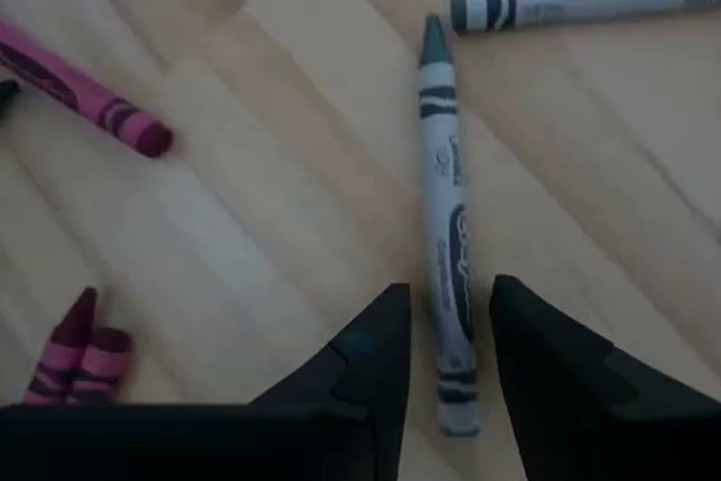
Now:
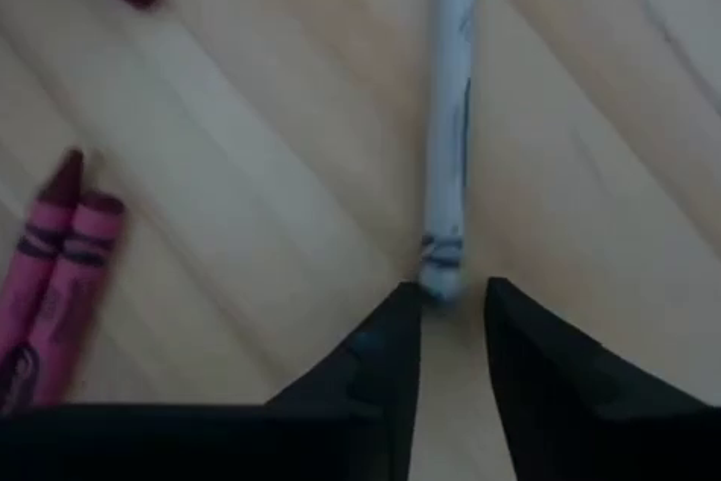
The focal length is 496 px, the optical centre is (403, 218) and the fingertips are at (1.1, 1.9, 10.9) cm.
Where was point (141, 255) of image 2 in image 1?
[146, 387]
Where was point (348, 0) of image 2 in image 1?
[341, 142]
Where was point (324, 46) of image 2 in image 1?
[320, 184]
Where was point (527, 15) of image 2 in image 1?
[512, 149]
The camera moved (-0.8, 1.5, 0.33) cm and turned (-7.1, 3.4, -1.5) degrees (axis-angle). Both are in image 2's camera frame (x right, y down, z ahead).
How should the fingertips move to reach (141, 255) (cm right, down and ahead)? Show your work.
Match in image 1: (146, 387)
Lens distortion: small
Without the rotation = (146, 387) rotated by (7.1, -3.4, 1.5) degrees = (113, 318)
Disparity in y = 318 - 255 = 63 px
Pixels from centre = 318 - 218 = 100 px
Depth = (focal length · move down - pixels from centre · move ahead) / disparity = (496 · 1.5 - 100 · 0.33) / 63 = (744 - 33) / 63 = 711 / 63 = 11.3 cm
Right of the camera = (x - centre x) · depth / focal length = (141 - 403) · 11.3 / 496 = -6.0 cm
Down from the camera = (y - centre y) · depth / focal length = (255 - 218) · 11.3 / 496 = 0.8 cm
From the fingertips = (right, down, depth) - fingertips = (-6.0, 0.8, 11.3) - (1.1, 1.9, 10.9) = (-7.1, -1.1, 0.4) cm
If I closed now, would that point be between the fingertips? no
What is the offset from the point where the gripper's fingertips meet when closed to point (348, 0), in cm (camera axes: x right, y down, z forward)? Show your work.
Match in image 1: (341, 142)
Lens distortion: small
Without the rotation = (341, 142) rotated by (7.1, -3.4, 1.5) degrees = (312, 74)
Disparity in y = 74 - 0 = 74 px
Pixels from centre = 74 - 218 = -144 px
Depth = (focal length · move down - pixels from centre · move ahead) / disparity = (496 · 1.5 - (-144) · 0.33) / 74 = (744 - (-47.52)) / 74 = 791.52 / 74 = 10.7 cm
Right of the camera = (x - centre x) · depth / focal length = (348 - 403) · 10.7 / 496 = -1.2 cm
Down from the camera = (y - centre y) · depth / focal length = (0 - 218) · 10.7 / 496 = -4.7 cm
From the fingertips = (right, down, depth) - fingertips = (-1.2, -4.7, 10.7) - (1.1, 1.9, 10.9) = (-2.3, -6.6, -0.2) cm
If I closed now, would that point be between the fingertips? no
